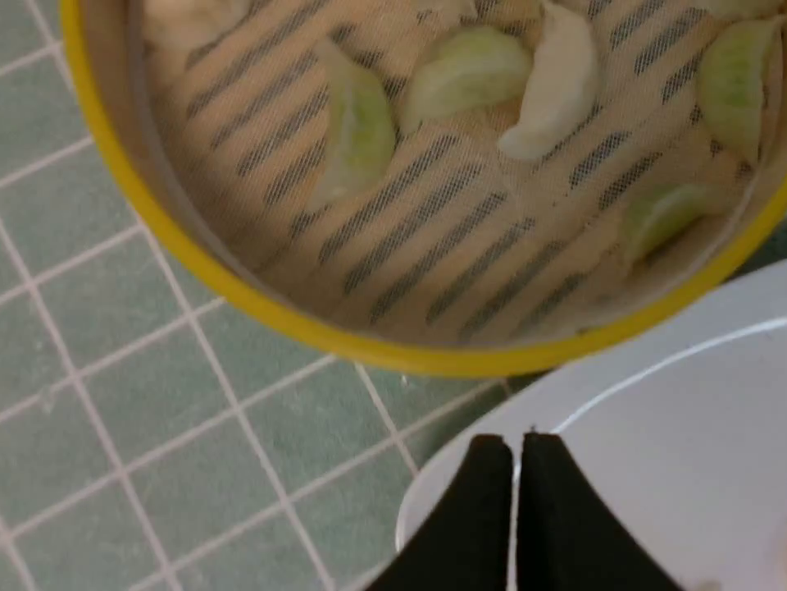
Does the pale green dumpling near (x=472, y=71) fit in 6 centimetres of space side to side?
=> yes
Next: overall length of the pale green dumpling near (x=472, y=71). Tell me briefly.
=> Somewhere around 4.6 centimetres.
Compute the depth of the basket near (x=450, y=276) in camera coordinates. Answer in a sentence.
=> It's 26.7 centimetres away.
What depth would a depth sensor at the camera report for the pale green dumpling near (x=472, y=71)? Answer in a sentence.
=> It's about 25.4 centimetres away.
